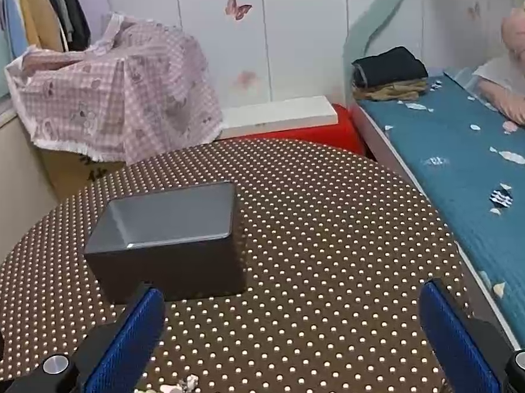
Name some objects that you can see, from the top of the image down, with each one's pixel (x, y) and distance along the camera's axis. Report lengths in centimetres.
1. folded dark clothes: [397, 64], 150.6 cm
2. pink checkered cloth: [143, 89], 103.2 cm
3. dark gray box: [188, 242], 28.8 cm

